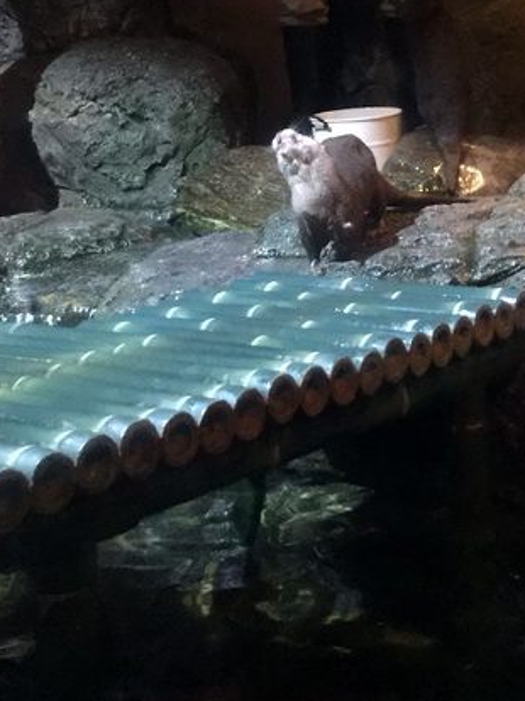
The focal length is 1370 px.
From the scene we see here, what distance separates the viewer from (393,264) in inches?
199

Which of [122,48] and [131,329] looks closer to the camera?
[131,329]

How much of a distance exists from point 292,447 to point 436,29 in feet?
11.4

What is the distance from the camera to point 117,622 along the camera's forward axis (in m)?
4.09

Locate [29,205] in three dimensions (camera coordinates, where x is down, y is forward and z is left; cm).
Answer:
(-79, 748, 127)

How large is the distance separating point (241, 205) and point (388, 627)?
3.01 meters

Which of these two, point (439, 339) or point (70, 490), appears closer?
point (70, 490)

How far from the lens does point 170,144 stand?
7277 mm

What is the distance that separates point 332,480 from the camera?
4.92 metres

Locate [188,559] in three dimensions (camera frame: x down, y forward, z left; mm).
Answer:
(641, 4429, 227)

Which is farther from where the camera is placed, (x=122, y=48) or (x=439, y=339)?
(x=122, y=48)

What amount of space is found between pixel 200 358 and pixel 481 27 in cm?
544

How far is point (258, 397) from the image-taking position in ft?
10.6

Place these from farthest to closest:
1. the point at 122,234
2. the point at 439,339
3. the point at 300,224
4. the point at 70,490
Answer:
1. the point at 122,234
2. the point at 300,224
3. the point at 439,339
4. the point at 70,490

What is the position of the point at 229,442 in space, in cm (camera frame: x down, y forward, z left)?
(20, 317, 7)

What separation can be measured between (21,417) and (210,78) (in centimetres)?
447

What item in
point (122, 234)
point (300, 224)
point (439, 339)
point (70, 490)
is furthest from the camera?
point (122, 234)

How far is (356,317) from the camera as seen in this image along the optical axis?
4.02 m

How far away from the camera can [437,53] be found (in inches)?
250

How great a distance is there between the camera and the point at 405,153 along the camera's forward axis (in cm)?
637

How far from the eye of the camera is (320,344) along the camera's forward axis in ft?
12.0

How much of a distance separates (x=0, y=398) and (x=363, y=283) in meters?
1.60

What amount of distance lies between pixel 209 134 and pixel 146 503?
448 centimetres
